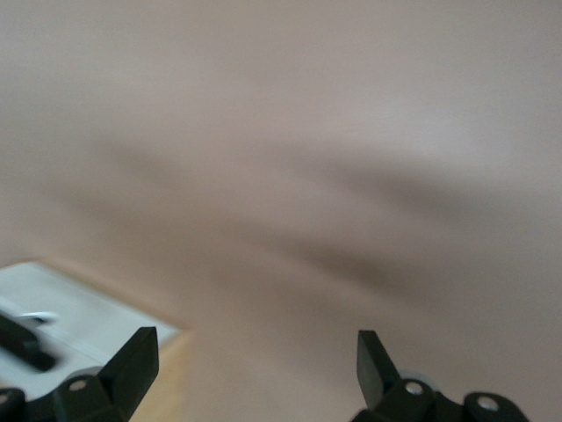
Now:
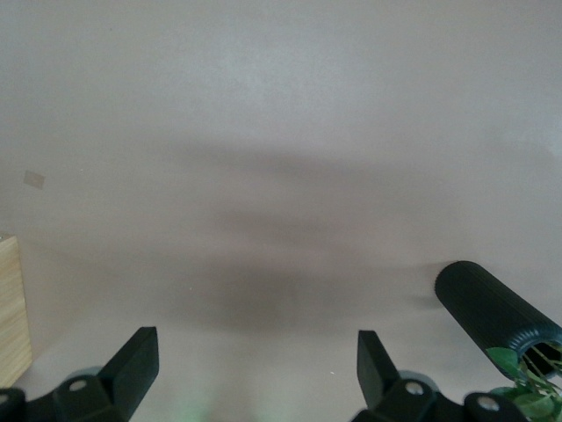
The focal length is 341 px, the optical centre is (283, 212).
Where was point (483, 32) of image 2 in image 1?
out of view
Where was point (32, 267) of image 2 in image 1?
[196, 365]
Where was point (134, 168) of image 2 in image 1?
[338, 296]
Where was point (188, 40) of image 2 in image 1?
[461, 152]
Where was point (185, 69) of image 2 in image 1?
[445, 189]
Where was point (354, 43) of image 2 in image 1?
out of view
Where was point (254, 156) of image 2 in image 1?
[522, 328]
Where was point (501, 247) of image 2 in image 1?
out of view
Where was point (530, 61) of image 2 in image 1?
out of view
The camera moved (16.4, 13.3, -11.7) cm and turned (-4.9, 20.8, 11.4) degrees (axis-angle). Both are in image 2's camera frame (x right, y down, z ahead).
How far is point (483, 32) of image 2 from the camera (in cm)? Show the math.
In image 1: out of view, so can't triangulate
Depth ≈ 48.7 cm
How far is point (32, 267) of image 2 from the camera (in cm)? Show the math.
In image 1: (196, 365)
Lens distortion: small
Corrected for the turn = (196, 365) rotated by (4.9, -20.8, -11.4) degrees = (87, 381)
Shift in y = 381 - 267 = 114 px
Pixels from centre = 381 - 212 = 169 px
Depth = (focal length * move down - pixels from centre * move ahead) / shift = (341 * 13.3 - 169 * (-11.7)) / 114 = (4535.3 - (-1977.3)) / 114 = 6512.6 / 114 = 57.1 cm
